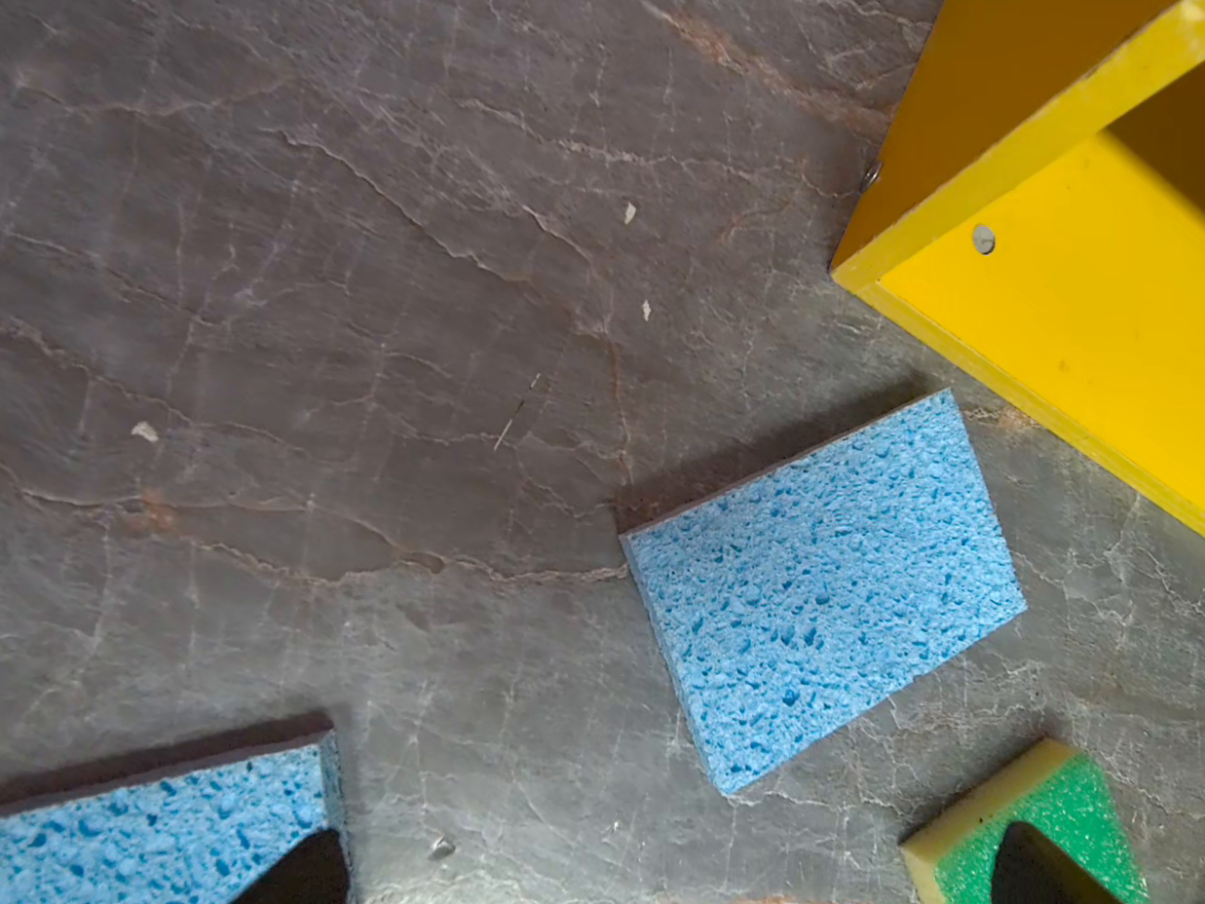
Can I get the width of the blue sponge at pixel [815, 584] in inches? No need to be exact. Format: JSON
Answer:
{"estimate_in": 3}
camera to the blue sponge at pixel [815, 584] distance pls
I need it in inches. No need to be exact. Format: JSON
Answer:
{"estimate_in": 8}
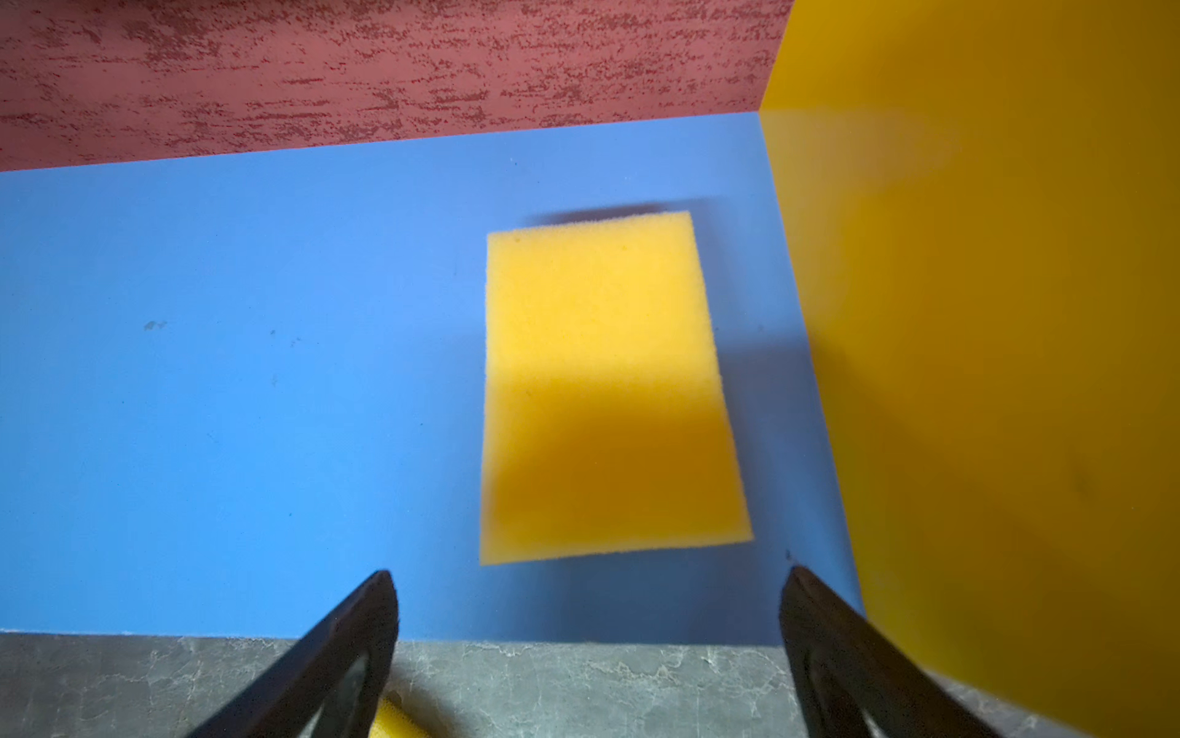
Can I get the width of the plain yellow rectangular foam sponge in inches? No need to be exact. Format: JSON
Answer:
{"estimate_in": 3}
camera to the plain yellow rectangular foam sponge distance pls
I need it in inches. No need to be exact. Format: JSON
Answer:
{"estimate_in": 5}
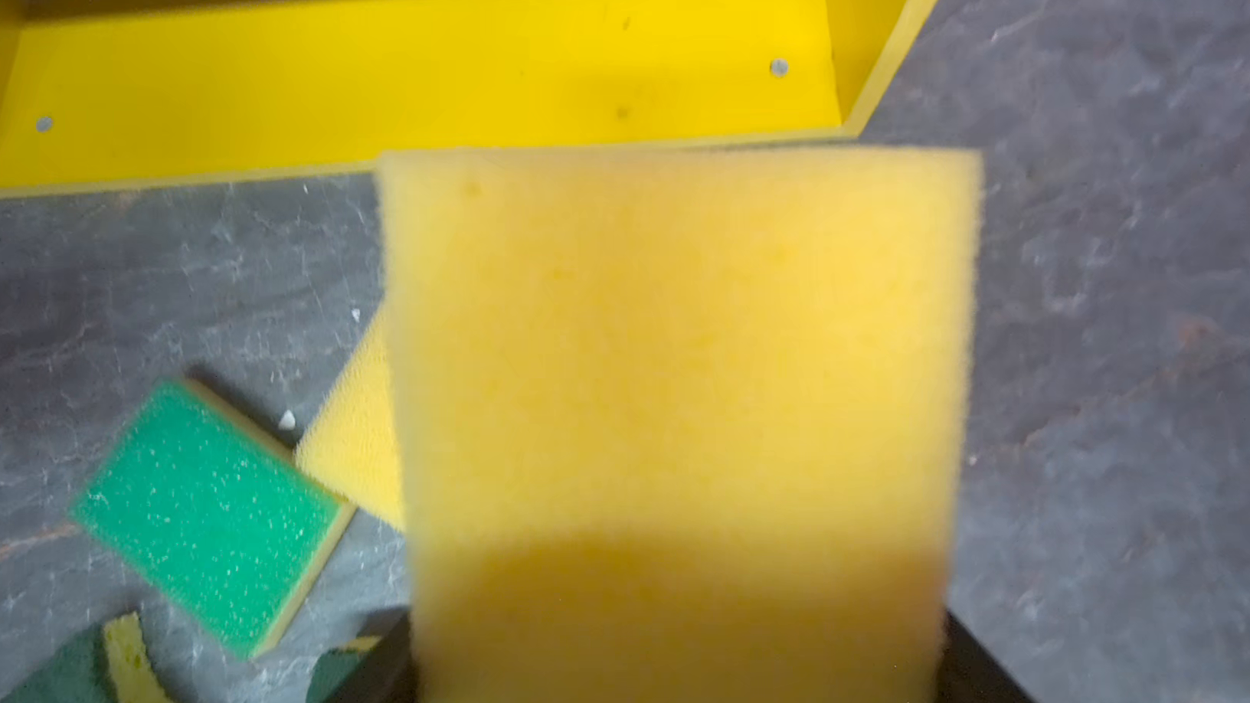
camera to the yellow sponge at pixel [347, 453] distance pls
I need it in inches. No need to be exact. Format: JSON
Answer:
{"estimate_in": 9}
